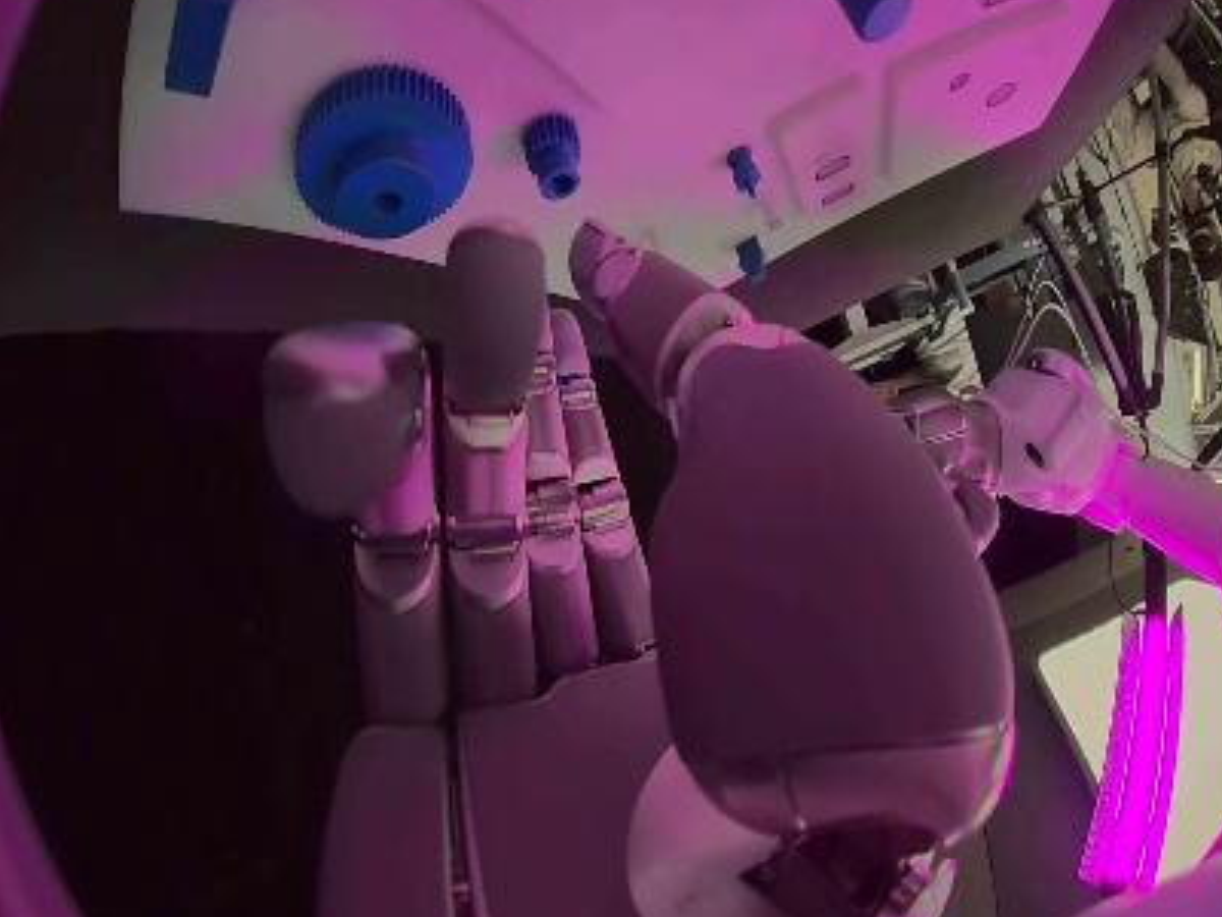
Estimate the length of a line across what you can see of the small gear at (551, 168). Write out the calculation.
Actual size ≈ 2.7 cm
Endpoints: (551, 114), (551, 200)
Apparent size = 200 − 114 = 86 px
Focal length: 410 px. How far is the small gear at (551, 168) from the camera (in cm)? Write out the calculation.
Depth = focal length × actual size / apparent size = 410 × 2.7 / 86 = 12.9 cm
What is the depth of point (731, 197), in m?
0.23
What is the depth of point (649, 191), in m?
0.20
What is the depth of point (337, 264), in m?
0.15
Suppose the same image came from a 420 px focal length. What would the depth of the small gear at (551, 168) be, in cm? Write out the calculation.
Depth = focal length × actual size / apparent size = 420 × 2.7 / 86 = 13.2 cm
